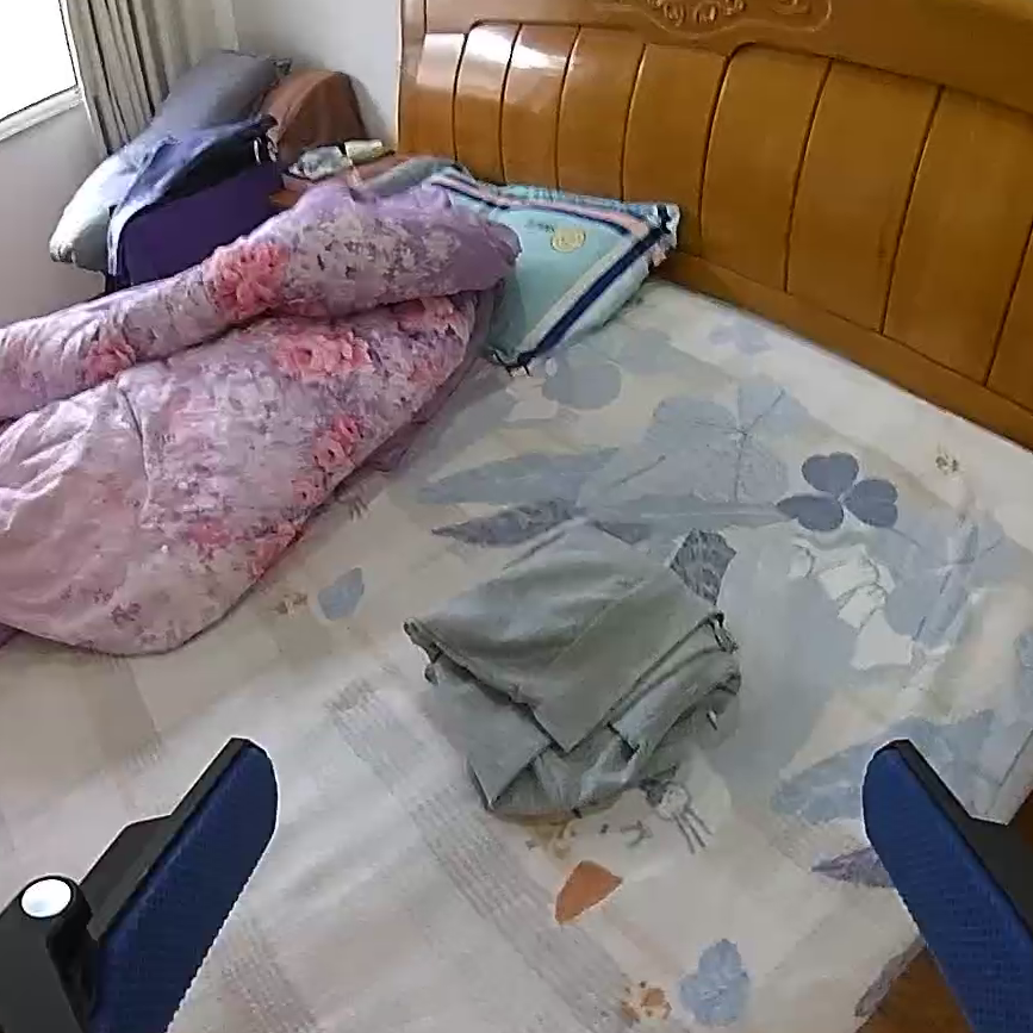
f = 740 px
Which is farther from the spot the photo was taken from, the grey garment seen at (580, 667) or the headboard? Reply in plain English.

The more distant is the headboard.

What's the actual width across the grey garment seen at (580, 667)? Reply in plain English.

25.7cm or so.

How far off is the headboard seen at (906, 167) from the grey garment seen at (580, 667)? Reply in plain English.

Around 76.8cm.

